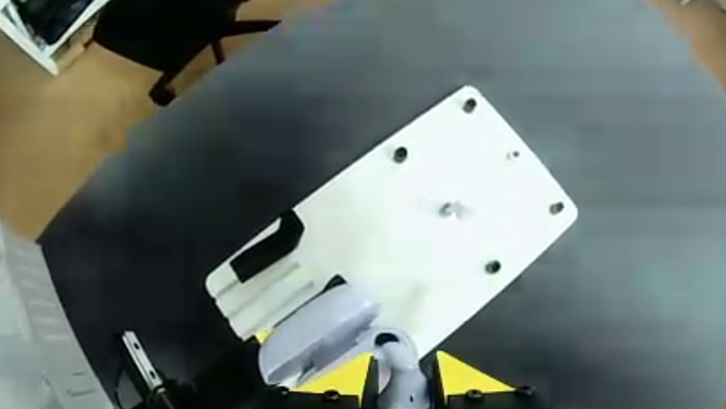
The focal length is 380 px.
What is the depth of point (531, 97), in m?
0.347
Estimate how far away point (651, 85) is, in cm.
37.5
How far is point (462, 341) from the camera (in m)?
0.296
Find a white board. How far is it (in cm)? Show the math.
Location: (385, 228)
Edges: (337, 175), (452, 331)
Span in the image = sqrt((452 - 337)^2 + (331 - 175)^2) = 194 px
Physical span ≈ 15.9 cm
Distance = focal length * physical span / span in the image = 380 * 15.9 / 194 = 31.1 cm
